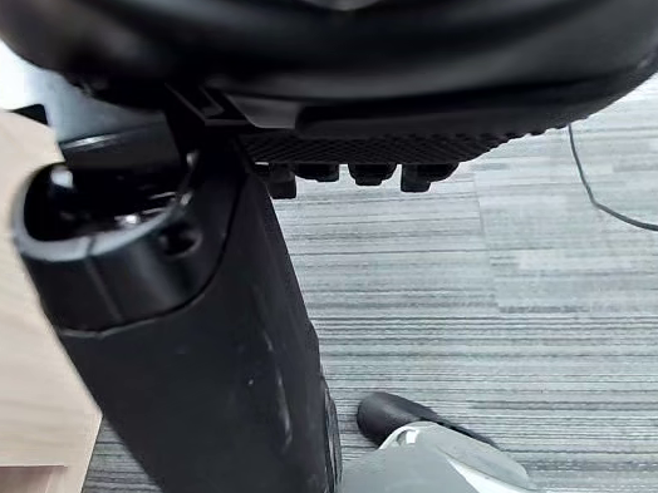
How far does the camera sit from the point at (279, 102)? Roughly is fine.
About 0.05 meters
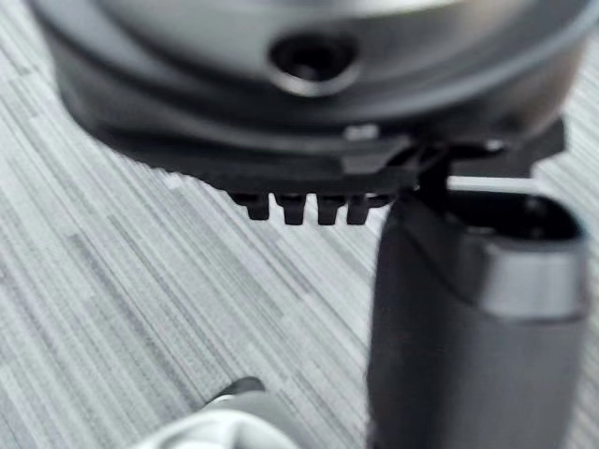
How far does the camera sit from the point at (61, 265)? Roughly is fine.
About 0.54 meters
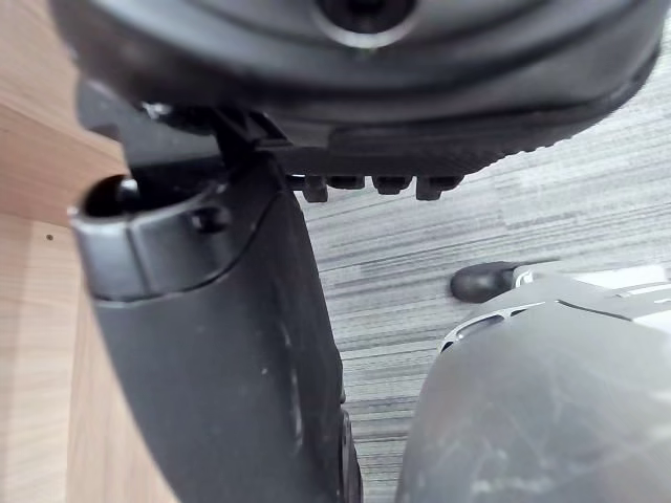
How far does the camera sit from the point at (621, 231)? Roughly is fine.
About 0.53 meters
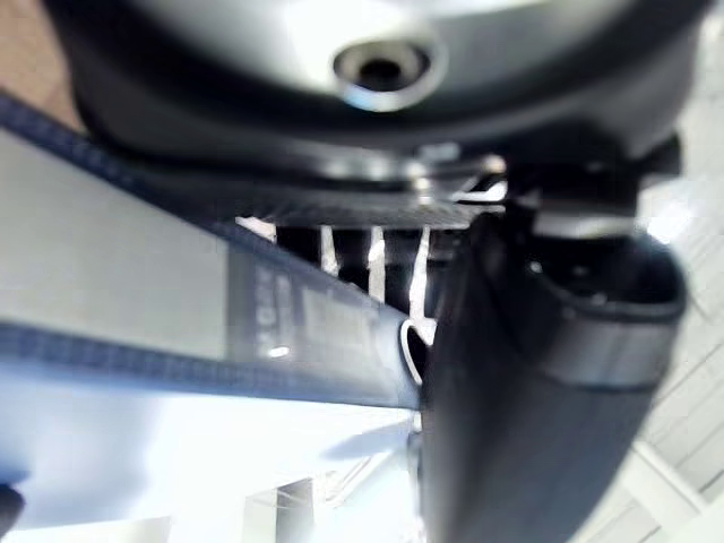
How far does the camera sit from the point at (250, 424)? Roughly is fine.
About 0.07 meters
